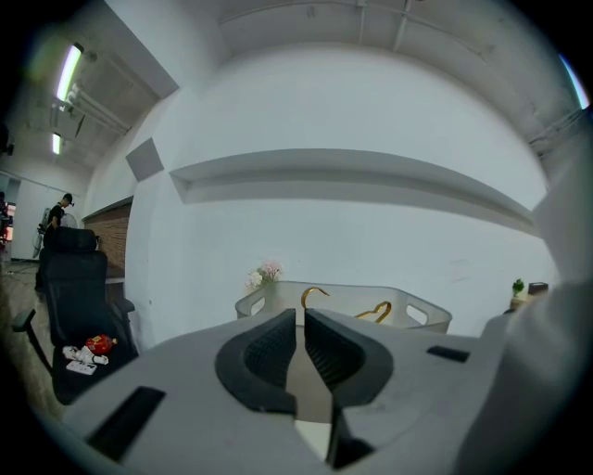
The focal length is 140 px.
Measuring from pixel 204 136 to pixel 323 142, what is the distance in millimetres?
633

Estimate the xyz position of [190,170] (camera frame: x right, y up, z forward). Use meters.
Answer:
(-0.582, 0.364, 0.604)

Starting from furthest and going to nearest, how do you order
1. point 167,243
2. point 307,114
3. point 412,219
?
point 167,243
point 412,219
point 307,114

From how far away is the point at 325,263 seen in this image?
1.925ft

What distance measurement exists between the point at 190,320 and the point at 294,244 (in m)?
0.797

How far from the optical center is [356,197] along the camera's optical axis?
1.953ft

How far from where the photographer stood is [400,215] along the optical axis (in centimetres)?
56.0

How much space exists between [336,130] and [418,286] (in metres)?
0.782

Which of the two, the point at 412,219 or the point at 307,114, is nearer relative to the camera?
the point at 307,114

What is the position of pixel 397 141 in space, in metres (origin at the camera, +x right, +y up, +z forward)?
(0.415, 0.398, 0.439)

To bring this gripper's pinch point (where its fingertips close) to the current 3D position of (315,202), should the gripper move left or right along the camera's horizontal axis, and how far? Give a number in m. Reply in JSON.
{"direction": "right", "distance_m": 0.071}

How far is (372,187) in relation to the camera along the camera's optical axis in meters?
0.589

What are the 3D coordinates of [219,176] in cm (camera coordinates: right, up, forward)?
(-44.8, 34.5, 69.8)

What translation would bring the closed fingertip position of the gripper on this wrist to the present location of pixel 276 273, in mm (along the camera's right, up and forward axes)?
(-88, -81, 400)

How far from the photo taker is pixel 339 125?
47.7 cm

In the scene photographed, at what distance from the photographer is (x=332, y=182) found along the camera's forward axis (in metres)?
0.616

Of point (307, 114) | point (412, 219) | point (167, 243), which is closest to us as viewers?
point (307, 114)

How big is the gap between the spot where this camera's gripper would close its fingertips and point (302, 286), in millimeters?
340

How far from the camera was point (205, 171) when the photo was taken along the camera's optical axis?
0.631m

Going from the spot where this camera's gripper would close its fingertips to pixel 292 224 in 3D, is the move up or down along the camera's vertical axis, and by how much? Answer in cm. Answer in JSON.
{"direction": "up", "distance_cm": 11.3}

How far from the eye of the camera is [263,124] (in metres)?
0.523

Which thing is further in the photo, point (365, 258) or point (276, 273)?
point (365, 258)

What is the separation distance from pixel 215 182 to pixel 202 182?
0.109 metres

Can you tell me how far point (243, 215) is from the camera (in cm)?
65.9

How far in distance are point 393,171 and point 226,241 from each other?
875mm

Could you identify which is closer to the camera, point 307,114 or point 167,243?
point 307,114

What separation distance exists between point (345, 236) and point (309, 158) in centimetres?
36.7
